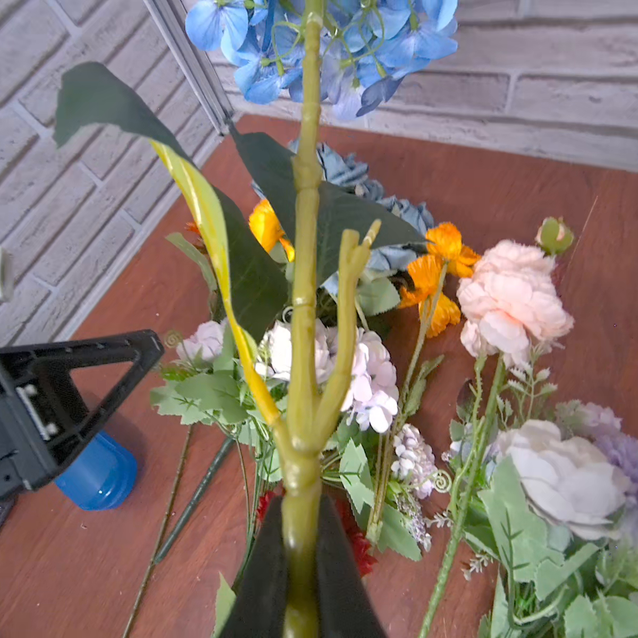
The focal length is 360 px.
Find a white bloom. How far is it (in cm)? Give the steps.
Position in the image: (573, 486)
Edge pixels: (540, 515), (578, 437)
Apparent size = √((578 - 540)² + (515 - 437)²) = 87 px
Real size ≈ 4.4 cm
Depth = focal length × real size / apparent size = 360 × 4.4 / 87 = 18.2 cm
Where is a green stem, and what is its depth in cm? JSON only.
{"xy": [481, 428], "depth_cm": 25.7}
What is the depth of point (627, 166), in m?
0.375
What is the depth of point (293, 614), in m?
0.071
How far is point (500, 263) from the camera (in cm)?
29.6
